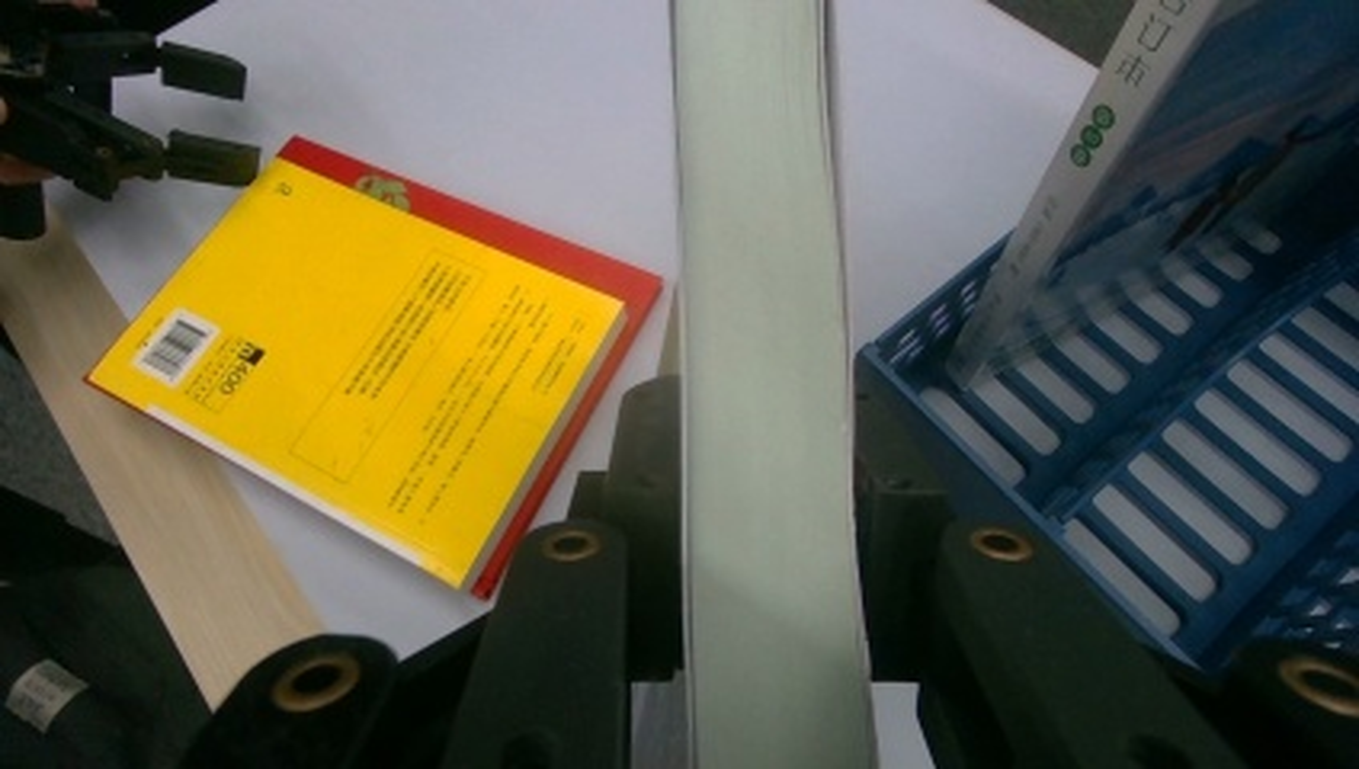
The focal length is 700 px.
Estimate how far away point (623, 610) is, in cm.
6.1
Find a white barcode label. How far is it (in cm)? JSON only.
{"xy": [177, 344], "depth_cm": 33.6}
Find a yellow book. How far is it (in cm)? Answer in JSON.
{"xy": [360, 363], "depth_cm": 32.7}
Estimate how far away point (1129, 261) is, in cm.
27.8
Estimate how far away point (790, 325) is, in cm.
7.4
